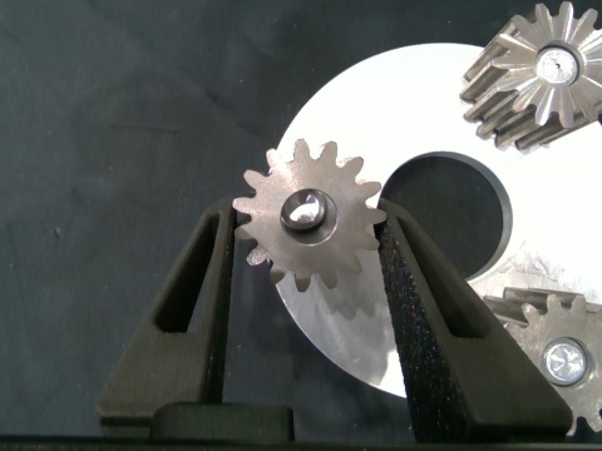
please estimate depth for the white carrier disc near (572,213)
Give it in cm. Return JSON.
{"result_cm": 15.8}
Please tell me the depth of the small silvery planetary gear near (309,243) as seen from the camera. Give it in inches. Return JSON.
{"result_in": 4.3}
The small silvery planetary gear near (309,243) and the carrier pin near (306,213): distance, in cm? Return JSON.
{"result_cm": 1.4}
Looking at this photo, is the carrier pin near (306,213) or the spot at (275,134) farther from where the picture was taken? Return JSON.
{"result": "spot at (275,134)"}
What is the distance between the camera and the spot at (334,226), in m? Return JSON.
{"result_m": 0.110}
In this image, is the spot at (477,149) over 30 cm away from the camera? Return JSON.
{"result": false}
